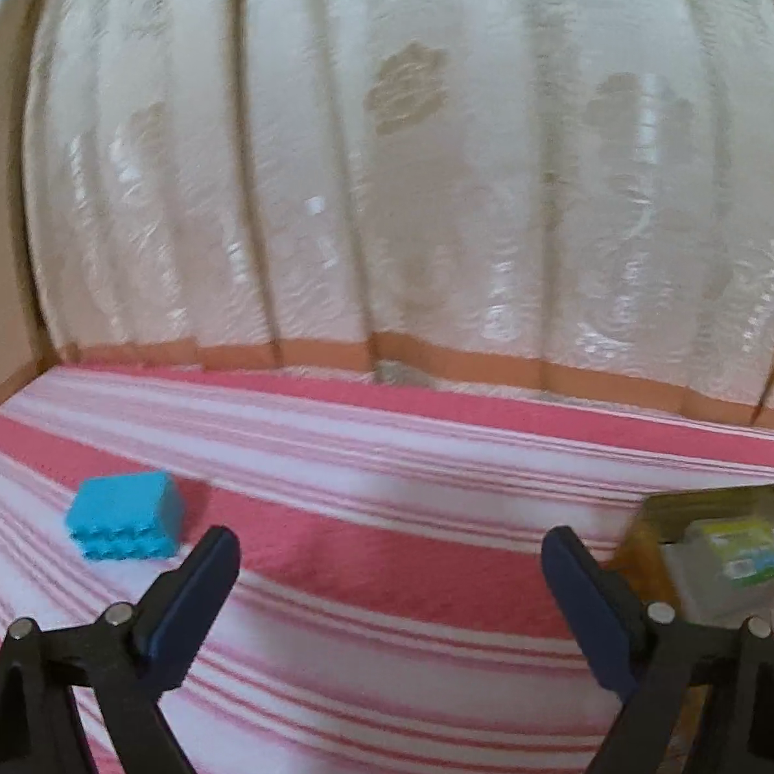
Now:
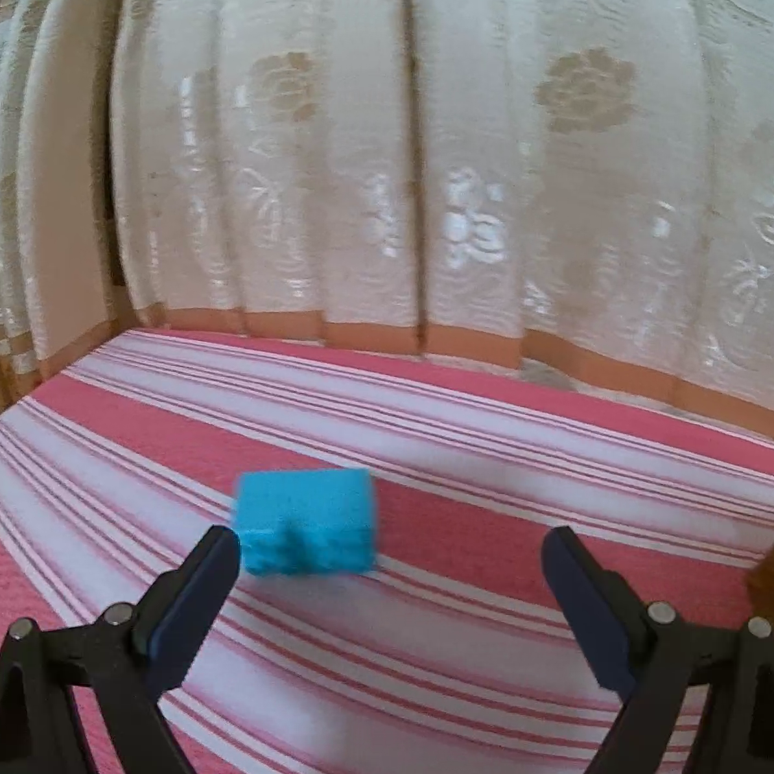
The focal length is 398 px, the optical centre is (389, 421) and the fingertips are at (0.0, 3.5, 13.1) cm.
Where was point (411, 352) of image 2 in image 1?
[272, 367]
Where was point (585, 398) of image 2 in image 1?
[439, 394]
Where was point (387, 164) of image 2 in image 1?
[225, 196]
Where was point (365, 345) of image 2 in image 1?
[235, 364]
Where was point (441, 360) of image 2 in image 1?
[298, 372]
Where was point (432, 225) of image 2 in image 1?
[267, 246]
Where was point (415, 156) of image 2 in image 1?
[248, 185]
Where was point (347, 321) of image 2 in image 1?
[214, 345]
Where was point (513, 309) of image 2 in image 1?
[349, 315]
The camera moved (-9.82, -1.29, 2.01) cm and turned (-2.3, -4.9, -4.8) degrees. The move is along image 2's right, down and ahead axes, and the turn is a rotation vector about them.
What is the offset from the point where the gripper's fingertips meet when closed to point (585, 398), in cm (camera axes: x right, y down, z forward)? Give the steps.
In image 1: (439, 394)
Lens distortion: too large to triangulate
Depth ≈ 32.3 cm
Right of the camera ≈ 17.4 cm
Down from the camera ≈ -2.1 cm
From the fingertips = (right, down, depth) - fingertips = (17.4, -2.1, 32.3) - (0.0, 3.5, 13.1) = (17.4, -5.6, 19.2) cm
Would the fingertips close on that exact spot? no
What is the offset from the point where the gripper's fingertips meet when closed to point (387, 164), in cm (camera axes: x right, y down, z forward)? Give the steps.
In image 1: (225, 196)
Lens distortion: too large to triangulate
Depth ≈ 25.8 cm
Right of the camera ≈ -0.1 cm
Down from the camera ≈ -19.7 cm
From the fingertips = (right, down, depth) - fingertips = (-0.1, -19.7, 25.8) - (0.0, 3.5, 13.1) = (-0.1, -23.2, 12.7) cm
Would the fingertips close on that exact spot? no
